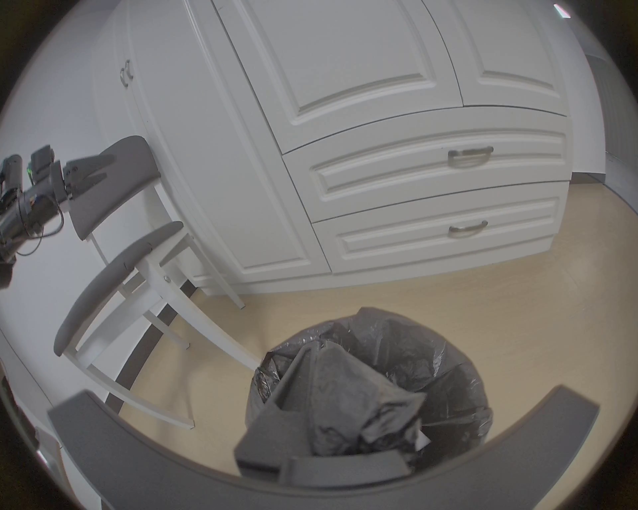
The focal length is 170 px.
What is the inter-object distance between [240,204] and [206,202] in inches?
5.06

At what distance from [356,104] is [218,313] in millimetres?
909

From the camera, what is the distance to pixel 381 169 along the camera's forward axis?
32.7 cm

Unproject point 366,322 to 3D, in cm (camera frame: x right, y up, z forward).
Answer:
(5.3, -7.4, 18.0)

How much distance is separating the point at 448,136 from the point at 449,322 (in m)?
0.421

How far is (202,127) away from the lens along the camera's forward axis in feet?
1.047

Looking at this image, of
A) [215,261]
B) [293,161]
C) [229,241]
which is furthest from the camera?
[215,261]

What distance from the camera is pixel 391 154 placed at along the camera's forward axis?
0.992 feet

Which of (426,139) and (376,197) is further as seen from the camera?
(376,197)

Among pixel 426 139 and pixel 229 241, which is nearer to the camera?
pixel 426 139

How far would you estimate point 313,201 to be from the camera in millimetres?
405

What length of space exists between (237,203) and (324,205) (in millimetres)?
251

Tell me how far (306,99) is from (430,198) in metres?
0.337

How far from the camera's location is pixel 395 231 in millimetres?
412

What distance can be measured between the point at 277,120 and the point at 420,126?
290 mm

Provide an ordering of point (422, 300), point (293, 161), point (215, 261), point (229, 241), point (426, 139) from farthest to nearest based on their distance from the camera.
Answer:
point (215, 261) > point (229, 241) > point (422, 300) > point (293, 161) > point (426, 139)

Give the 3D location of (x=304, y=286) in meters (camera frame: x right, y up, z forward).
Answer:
(-0.054, -0.113, 0.625)

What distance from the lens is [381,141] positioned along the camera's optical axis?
0.954ft

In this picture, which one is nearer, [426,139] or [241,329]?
[426,139]

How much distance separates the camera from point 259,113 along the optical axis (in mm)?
293

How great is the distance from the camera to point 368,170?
1.096 ft

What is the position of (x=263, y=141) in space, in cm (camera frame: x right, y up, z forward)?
(-12.5, 25.6, 33.3)

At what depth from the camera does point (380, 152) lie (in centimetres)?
30.5
